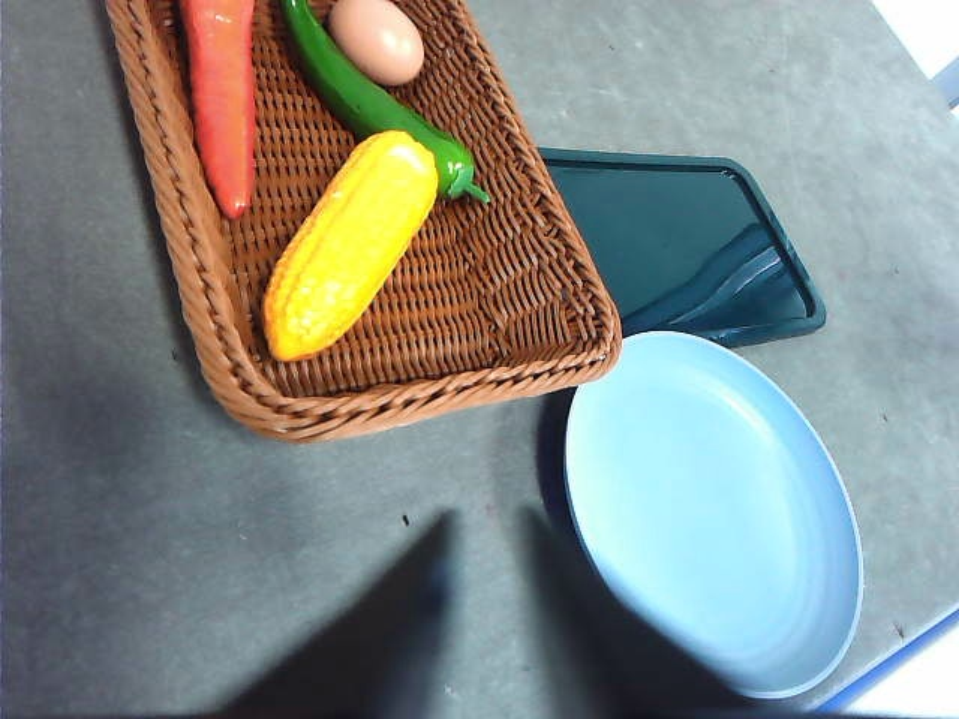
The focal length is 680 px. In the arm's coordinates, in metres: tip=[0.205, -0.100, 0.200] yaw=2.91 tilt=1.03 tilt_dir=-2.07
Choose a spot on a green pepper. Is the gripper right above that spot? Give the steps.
Green pepper: at (357, 101)
Going straight down, the gripper lands at: (302, 693)
Error right in the image ≈ -0.026 m, ignoring height (the point only appears right of the landing spot because of the viewpoint)
Error up in the image ≈ 0.286 m
Image right, in the arm's axes = (cos(yaw), sin(yaw)) = (cos(2.91), sin(2.91)) = (-0.973, 0.230)
Image up, in the arm's axes = (-sin(yaw), cos(yaw)) = (-0.230, -0.973)
Move = error right · image right + error up · image up = -0.026 · (-0.973, 0.230) + 0.286 · (-0.230, -0.973) = (-0.040, -0.284) m
New position = tip + move = (0.205, -0.100) + (-0.040, -0.284) = (0.165, -0.384) m
Distance to move = √((-0.040)² + (-0.284)²) = 0.287 m
Lined up (within 0.02 m)? 0.287 ≥ 0.02, so no
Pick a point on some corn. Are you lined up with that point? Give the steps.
Corn: at (337, 261)
Going straight down, the gripper lands at: (302, 693)
Error right in the image ≈ -0.023 m, ignoring height (the point only appears right of the landing spot because of the viewpoint)
Error up in the image ≈ 0.158 m
Image right, in the arm's axes = (cos(yaw), sin(yaw)) = (cos(2.91), sin(2.91)) = (-0.973, 0.230)
Image up, in the arm's axes = (-sin(yaw), cos(yaw)) = (-0.230, -0.973)
Move = error right · image right + error up · image up = -0.023 · (-0.973, 0.230) + 0.158 · (-0.230, -0.973) = (-0.014, -0.159) m
New position = tip + move = (0.205, -0.100) + (-0.014, -0.159) = (0.191, -0.259) m
Distance to move = √((-0.014)² + (-0.159)²) = 0.160 m
Lined up (within 0.02 m)? 0.160 ≥ 0.02, so no
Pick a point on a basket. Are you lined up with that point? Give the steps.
Basket: at (495, 310)
Going straight down, the gripper lands at: (302, 693)
Error right in the image ≈ 0.069 m
Error up in the image ≈ 0.191 m
Image right, in the arm's axes = (cos(yaw), sin(yaw)) = (cos(2.91), sin(2.91)) = (-0.973, 0.230)
Image up, in the arm's axes = (-sin(yaw), cos(yaw)) = (-0.230, -0.973)
Move = error right · image right + error up · image up = 0.069 · (-0.973, 0.230) + 0.191 · (-0.230, -0.973) = (-0.111, -0.170) m
New position = tip + move = (0.205, -0.100) + (-0.111, -0.170) = (0.094, -0.270) m
Distance to move = √((-0.111)² + (-0.170)²) = 0.203 m
Lined up (within 0.02 m)? 0.203 ≥ 0.02, so no
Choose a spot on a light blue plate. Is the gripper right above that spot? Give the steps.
Light blue plate: at (714, 517)
Going straight down, the gripper lands at: (302, 693)
Error right in the image ≈ 0.220 m
Error up in the image ≈ 0.106 m
Image right, in the arm's axes = (cos(yaw), sin(yaw)) = (cos(2.91), sin(2.91)) = (-0.973, 0.230)
Image up, in the arm's axes = (-sin(yaw), cos(yaw)) = (-0.230, -0.973)
Move = error right · image right + error up · image up = 0.220 · (-0.973, 0.230) + 0.106 · (-0.230, -0.973) = (-0.238, -0.053) m
New position = tip + move = (0.205, -0.100) + (-0.238, -0.053) = (-0.033, -0.153) m
Distance to move = √((-0.238)² + (-0.053)²) = 0.244 m
Lined up (within 0.02 m)? 0.244 ≥ 0.02, so no
